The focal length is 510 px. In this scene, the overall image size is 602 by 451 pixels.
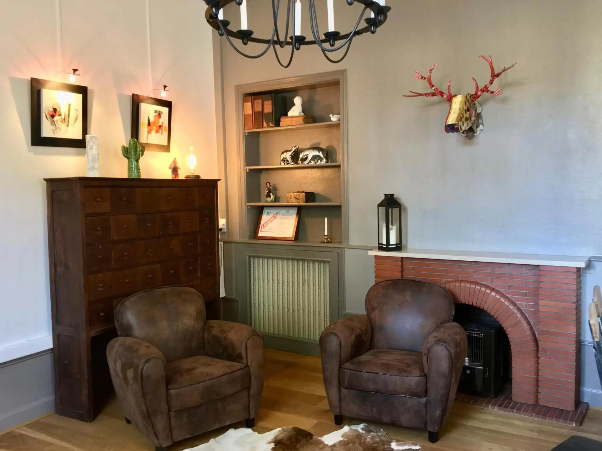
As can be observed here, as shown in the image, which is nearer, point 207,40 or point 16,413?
point 16,413

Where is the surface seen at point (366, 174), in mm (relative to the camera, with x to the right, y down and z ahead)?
(551, -429, 4262)

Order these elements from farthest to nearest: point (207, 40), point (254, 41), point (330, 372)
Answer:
point (207, 40) > point (330, 372) > point (254, 41)

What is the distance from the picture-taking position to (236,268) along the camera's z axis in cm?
500

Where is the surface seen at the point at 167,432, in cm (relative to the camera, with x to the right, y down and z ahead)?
(-76, 117, 288)

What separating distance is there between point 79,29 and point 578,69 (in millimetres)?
3505

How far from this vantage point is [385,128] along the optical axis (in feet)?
13.6

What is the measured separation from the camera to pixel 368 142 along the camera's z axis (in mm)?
4231

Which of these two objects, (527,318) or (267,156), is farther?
(267,156)

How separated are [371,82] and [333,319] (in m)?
2.06

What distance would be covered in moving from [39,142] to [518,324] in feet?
11.5

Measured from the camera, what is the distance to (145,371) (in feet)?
9.19

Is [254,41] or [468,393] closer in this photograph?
[254,41]

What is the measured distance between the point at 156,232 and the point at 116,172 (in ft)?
2.07

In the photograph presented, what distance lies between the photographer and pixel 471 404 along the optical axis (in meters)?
3.53

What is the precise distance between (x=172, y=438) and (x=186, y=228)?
5.49 ft

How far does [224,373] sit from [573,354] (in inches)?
88.9

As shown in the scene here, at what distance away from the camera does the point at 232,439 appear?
308 centimetres

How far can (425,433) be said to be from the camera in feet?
10.2

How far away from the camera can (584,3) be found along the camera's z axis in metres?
3.34

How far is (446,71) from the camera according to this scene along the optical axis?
12.6 ft

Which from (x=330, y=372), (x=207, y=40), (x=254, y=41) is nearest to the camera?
(x=254, y=41)

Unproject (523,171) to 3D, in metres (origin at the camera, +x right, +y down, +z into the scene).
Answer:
(1.58, -0.39, 3.61)
